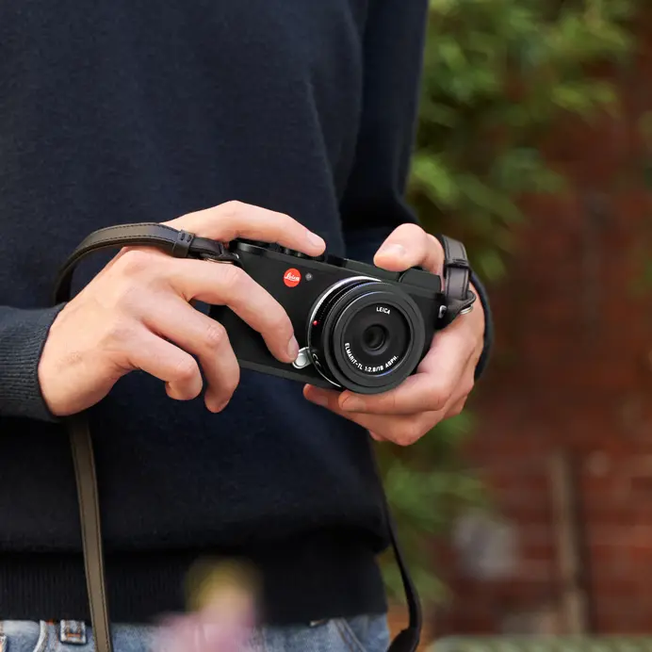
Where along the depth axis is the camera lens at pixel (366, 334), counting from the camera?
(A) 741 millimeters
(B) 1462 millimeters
(A) 741 millimeters
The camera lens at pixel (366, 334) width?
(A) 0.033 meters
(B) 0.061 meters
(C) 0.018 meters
(B) 0.061 meters
